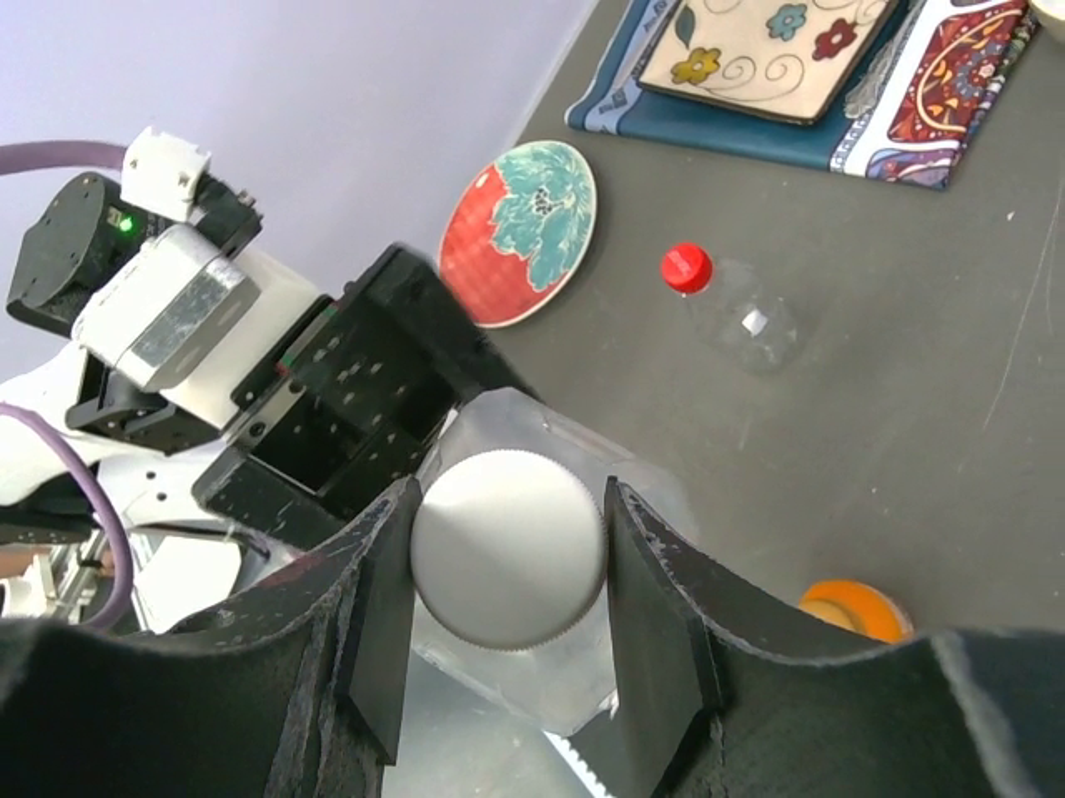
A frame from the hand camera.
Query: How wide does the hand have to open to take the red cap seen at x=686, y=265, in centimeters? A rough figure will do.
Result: Approx. 3 cm.
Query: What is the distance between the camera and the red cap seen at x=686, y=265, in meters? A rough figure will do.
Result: Approx. 0.41 m.
